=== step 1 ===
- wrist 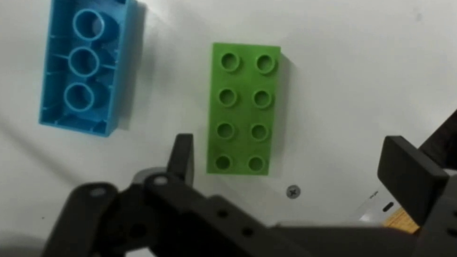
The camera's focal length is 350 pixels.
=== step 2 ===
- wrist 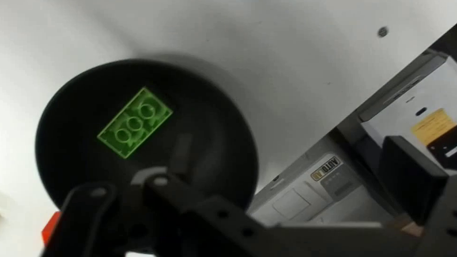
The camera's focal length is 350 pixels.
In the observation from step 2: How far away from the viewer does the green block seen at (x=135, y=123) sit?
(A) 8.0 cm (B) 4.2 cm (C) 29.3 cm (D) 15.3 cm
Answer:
(C) 29.3 cm
